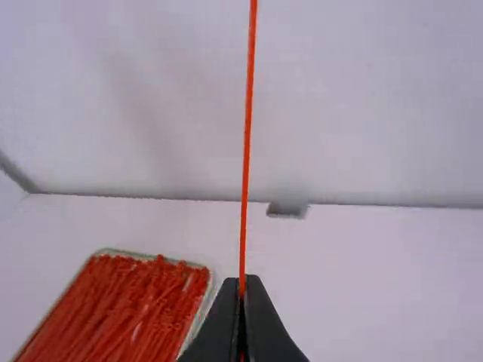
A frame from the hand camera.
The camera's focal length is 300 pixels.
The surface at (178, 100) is 0.193 meters above the work surface.
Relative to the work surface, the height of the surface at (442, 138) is 0.099 meters.
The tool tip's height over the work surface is 0.266 meters.
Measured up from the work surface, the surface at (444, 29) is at 0.224 meters.
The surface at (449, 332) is 0.000 meters above the work surface.
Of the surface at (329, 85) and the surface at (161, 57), the surface at (329, 85) is lower.
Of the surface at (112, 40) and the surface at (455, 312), the surface at (455, 312) is lower.
